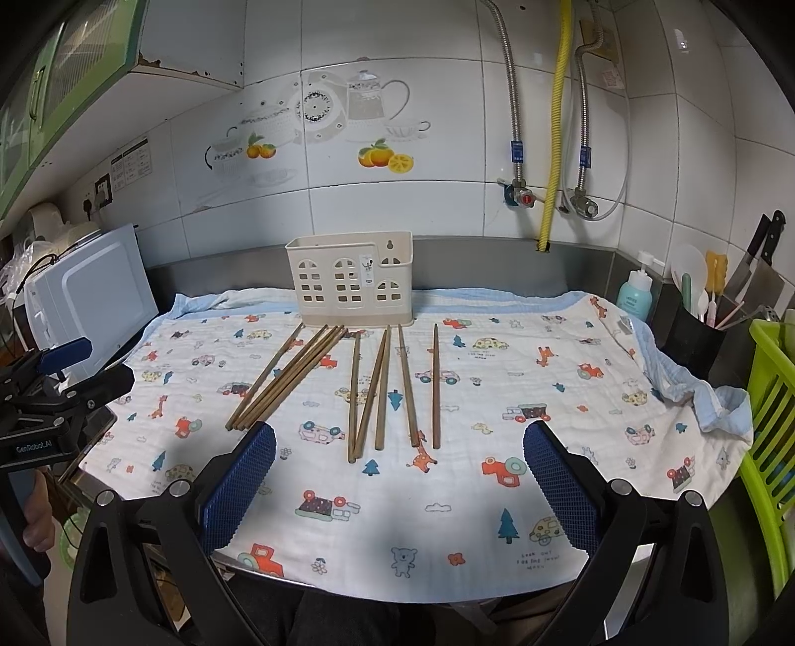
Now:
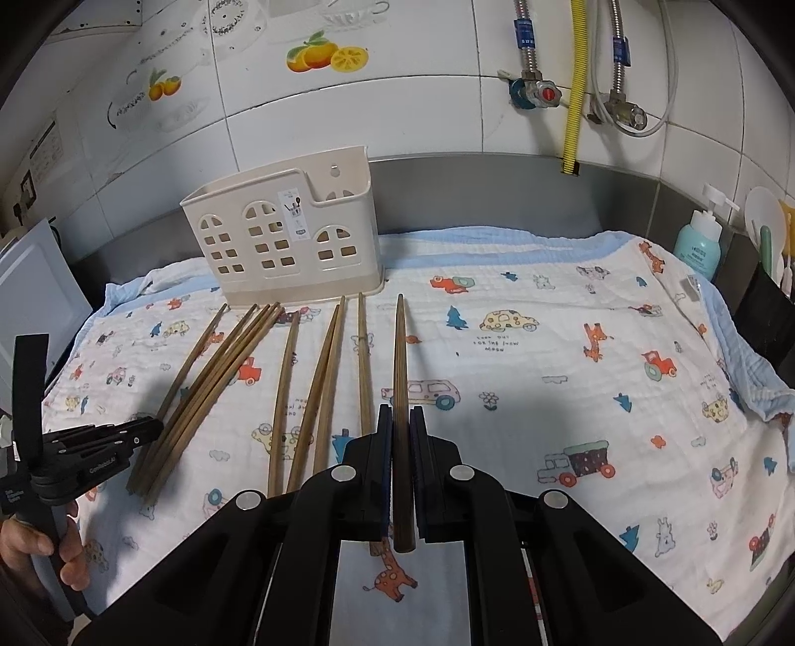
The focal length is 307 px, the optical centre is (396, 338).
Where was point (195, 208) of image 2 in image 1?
[297, 253]
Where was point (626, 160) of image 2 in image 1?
[589, 238]
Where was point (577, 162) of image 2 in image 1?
[548, 242]
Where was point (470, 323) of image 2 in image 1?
[467, 344]
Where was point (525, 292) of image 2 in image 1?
[503, 330]
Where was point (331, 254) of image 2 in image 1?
[385, 297]
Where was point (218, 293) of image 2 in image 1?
[292, 316]
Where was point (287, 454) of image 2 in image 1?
[360, 402]
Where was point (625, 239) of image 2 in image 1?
[580, 296]
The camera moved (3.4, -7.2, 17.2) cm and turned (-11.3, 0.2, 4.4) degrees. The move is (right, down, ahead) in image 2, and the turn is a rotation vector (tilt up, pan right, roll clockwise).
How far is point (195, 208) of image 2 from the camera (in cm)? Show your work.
In image 1: (297, 253)
Lens distortion: too large to triangulate
Depth ≈ 23.3 cm
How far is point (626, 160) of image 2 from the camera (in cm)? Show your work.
In image 1: (589, 238)
Lens distortion: too large to triangulate
Depth ≈ 30.6 cm
